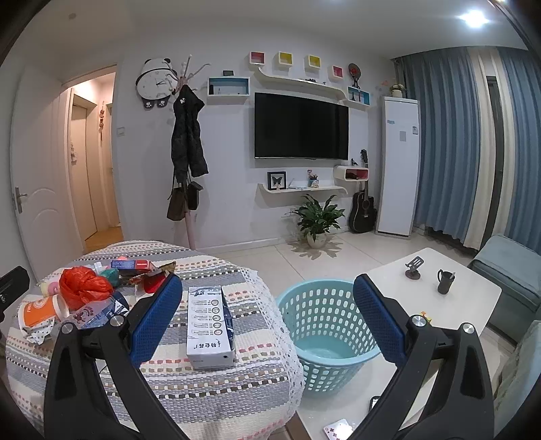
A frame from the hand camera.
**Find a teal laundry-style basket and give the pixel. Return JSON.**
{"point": [325, 335]}

